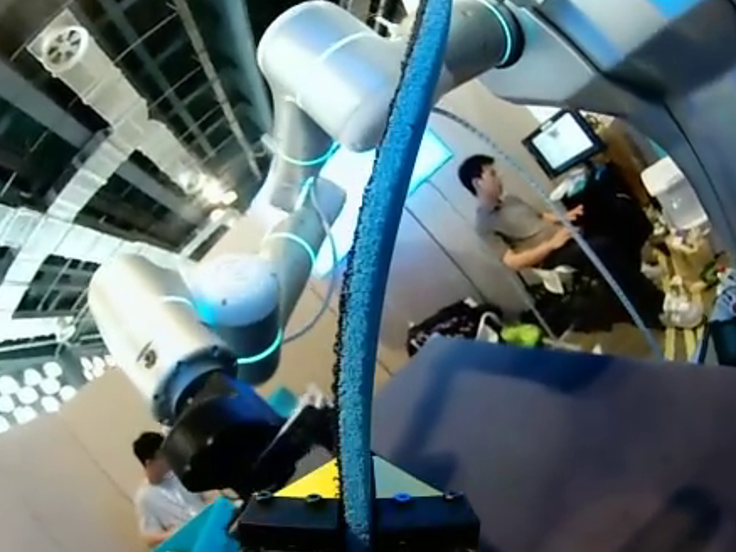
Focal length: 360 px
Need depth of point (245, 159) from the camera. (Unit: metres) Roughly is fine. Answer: ~5.75 metres
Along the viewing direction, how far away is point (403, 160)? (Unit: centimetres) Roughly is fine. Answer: ~7 centimetres
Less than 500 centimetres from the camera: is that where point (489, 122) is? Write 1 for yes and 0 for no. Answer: 1
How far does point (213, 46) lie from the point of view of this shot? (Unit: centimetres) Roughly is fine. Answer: ~391 centimetres
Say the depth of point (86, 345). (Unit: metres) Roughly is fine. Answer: ~4.94 metres
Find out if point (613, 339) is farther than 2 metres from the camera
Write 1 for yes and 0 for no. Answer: 0
